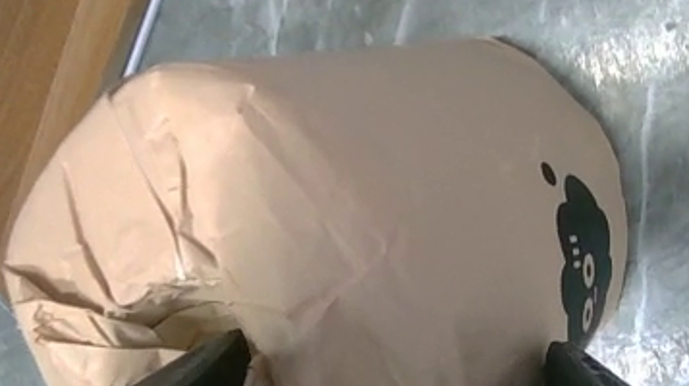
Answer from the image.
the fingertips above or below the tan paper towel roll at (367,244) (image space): Below.
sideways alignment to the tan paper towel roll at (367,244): Left by 3 mm.
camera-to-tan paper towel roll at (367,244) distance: 120 mm.
